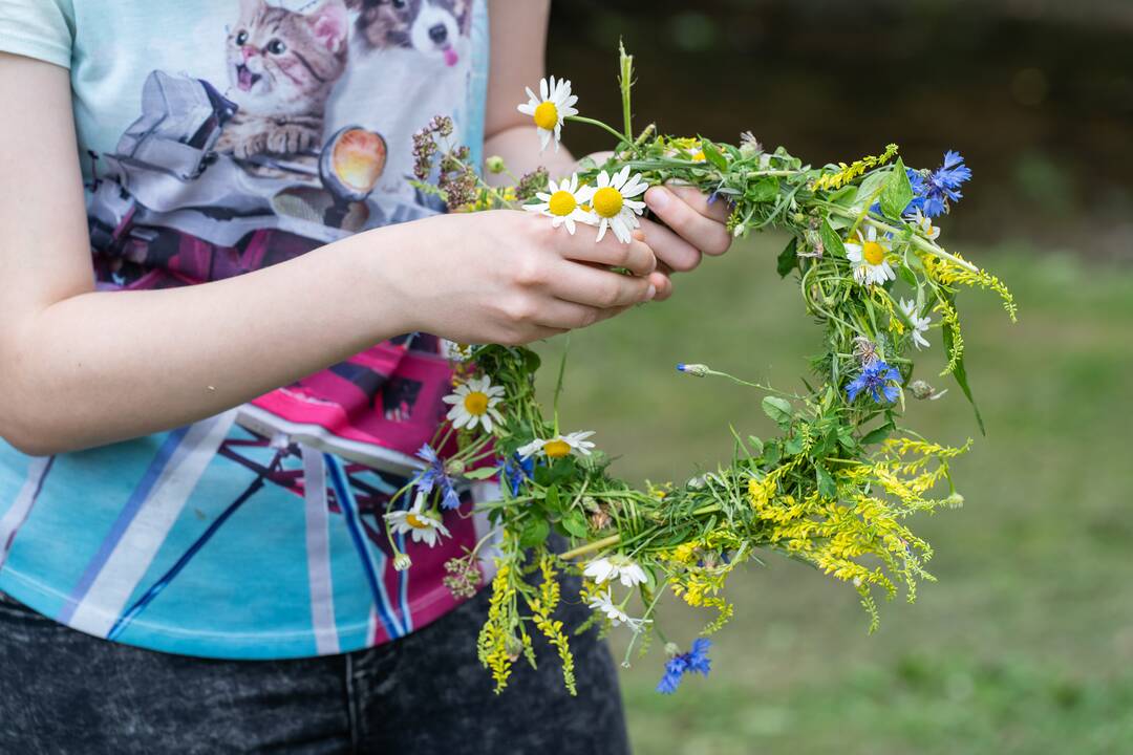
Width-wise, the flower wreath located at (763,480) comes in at 33.4 cm.
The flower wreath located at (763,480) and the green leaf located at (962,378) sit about 11.5 cm from each other.
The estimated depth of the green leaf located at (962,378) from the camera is 100.4 cm.
